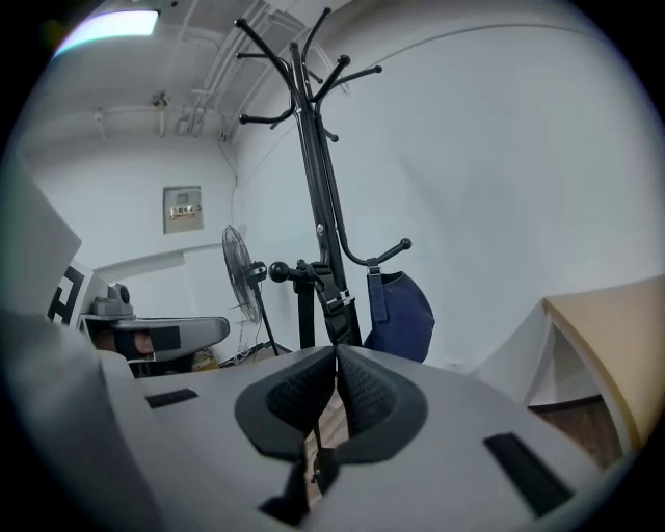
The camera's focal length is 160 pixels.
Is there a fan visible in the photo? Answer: Yes, there is.
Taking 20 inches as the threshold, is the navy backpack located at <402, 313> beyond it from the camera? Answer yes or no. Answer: no
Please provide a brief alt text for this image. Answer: Gripper view of a coat stand holding a dark blue bag
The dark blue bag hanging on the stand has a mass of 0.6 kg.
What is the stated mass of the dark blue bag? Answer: 0.6 kg
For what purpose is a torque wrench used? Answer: A torque wrench is used to tighten fasteners to a specified torque.
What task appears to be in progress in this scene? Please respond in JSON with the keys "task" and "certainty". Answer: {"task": "possibly hanging an item on, or removing one from, the coat stand", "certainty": "low"}
